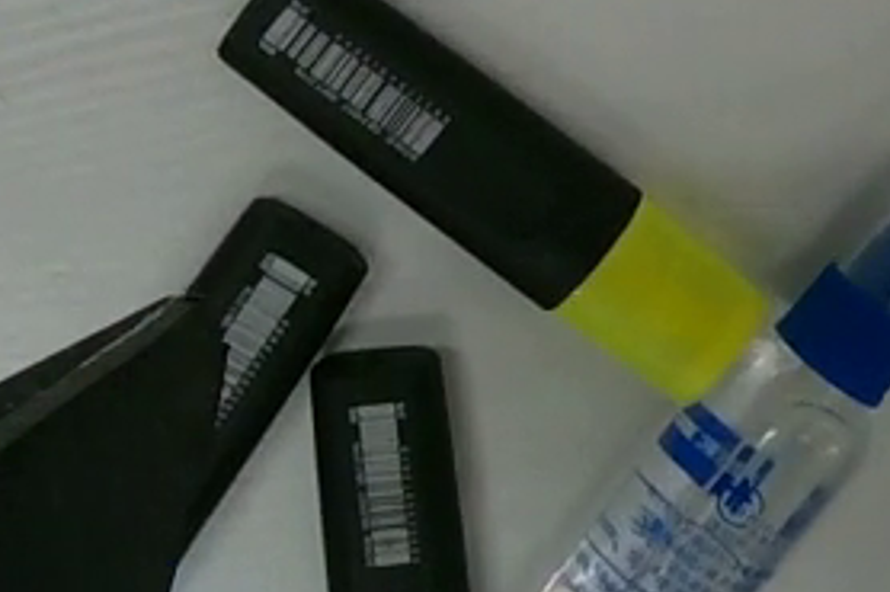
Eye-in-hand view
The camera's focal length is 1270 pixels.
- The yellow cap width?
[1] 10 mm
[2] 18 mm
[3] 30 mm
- [3]
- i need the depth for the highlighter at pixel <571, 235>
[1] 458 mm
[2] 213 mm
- [2]
